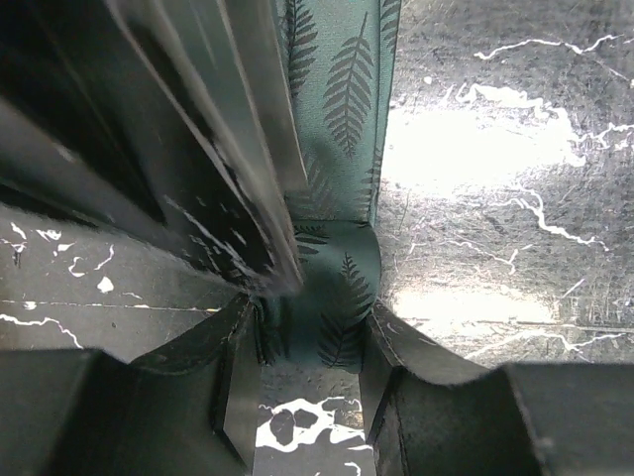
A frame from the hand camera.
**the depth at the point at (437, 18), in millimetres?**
Roughly 137 millimetres.

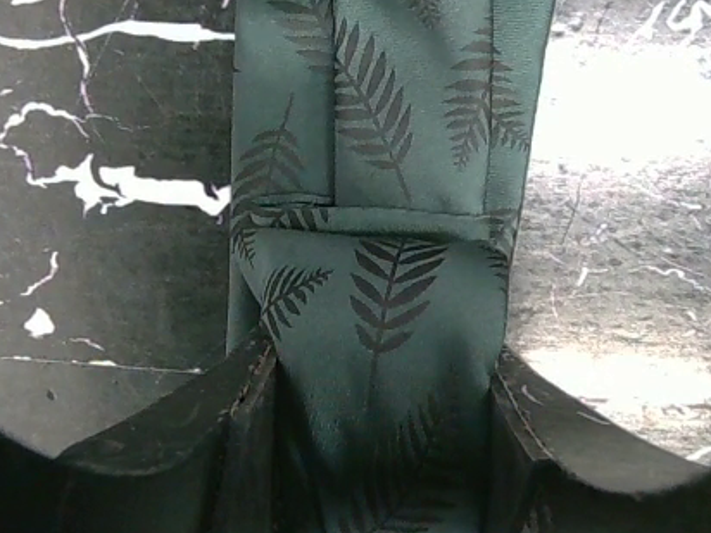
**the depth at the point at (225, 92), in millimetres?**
Roughly 150 millimetres.

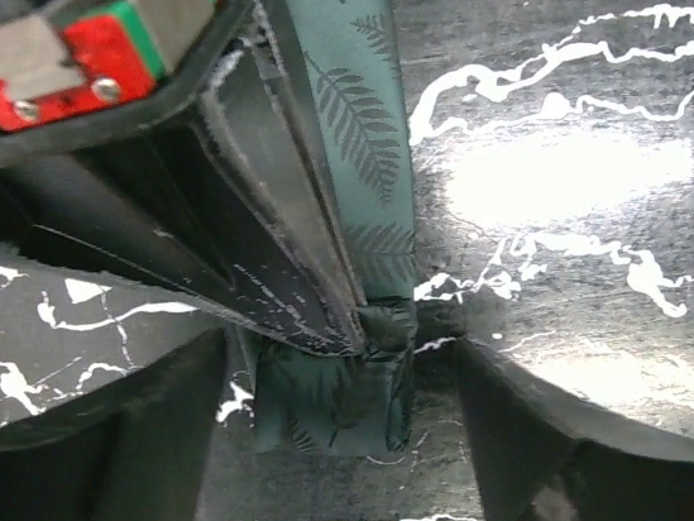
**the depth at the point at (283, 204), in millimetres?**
Roughly 82 millimetres.

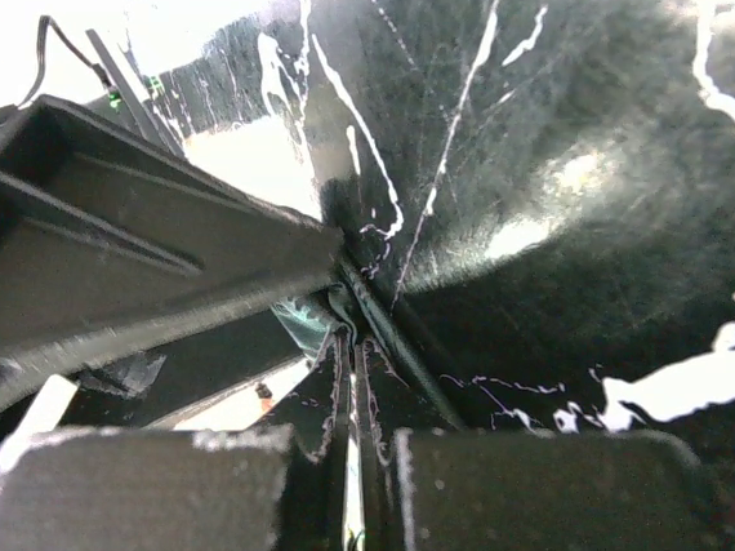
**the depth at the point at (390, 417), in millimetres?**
Roughly 84 millimetres.

